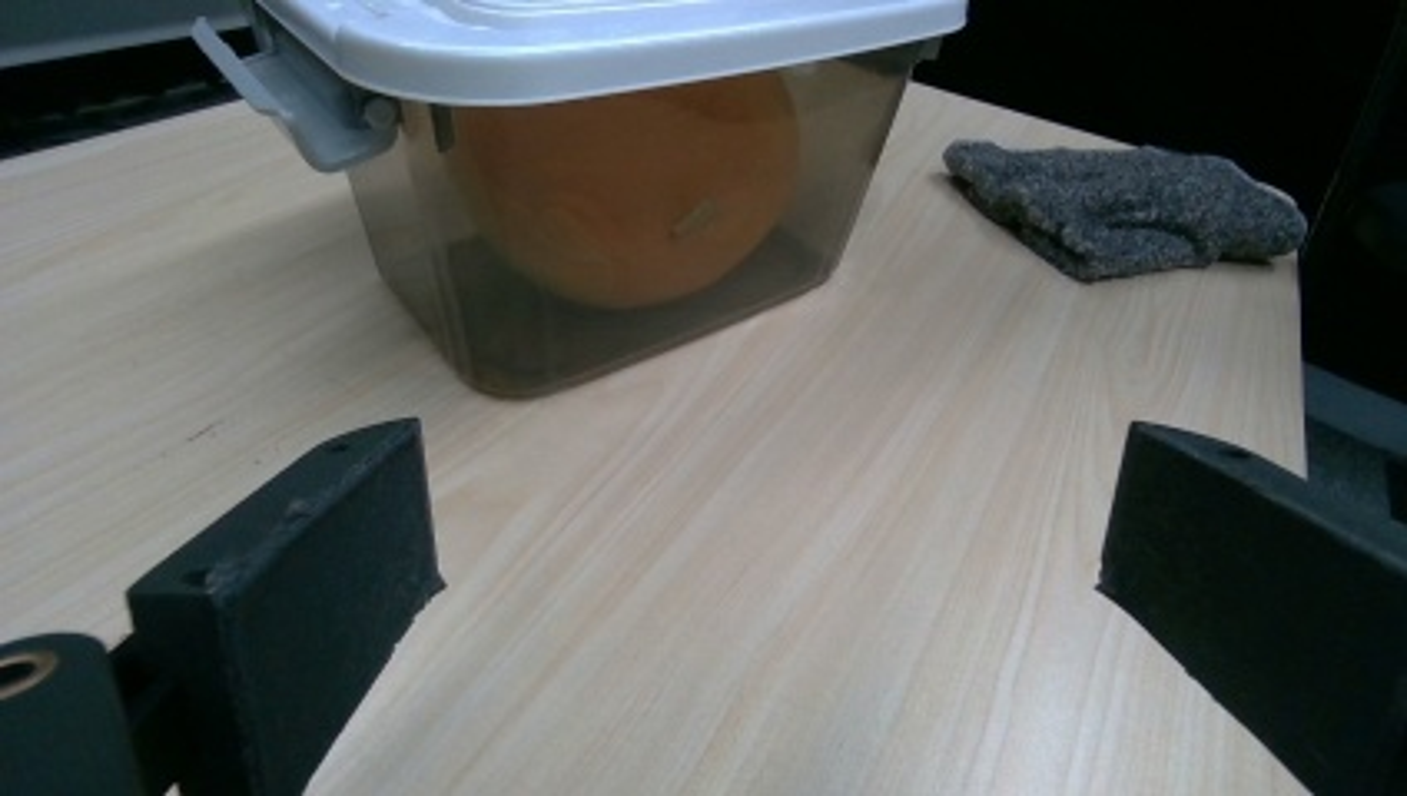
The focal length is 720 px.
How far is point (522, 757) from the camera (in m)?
0.182
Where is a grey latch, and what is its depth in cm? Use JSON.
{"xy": [333, 117], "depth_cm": 20.5}
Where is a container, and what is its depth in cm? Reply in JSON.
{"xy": [608, 154], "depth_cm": 22.4}
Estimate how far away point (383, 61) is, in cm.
17.4
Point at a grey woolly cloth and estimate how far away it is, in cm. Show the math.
Position in the image: (1119, 210)
Edge pixels: (978, 208), (1303, 221)
Size in the image = √((1303 − 978)² + (221 − 208)²) = 325 px
Real size ≈ 17.9 cm
Depth = focal length × real size / size in the image = 720 × 17.9 / 325 = 39.7 cm
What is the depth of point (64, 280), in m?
0.304
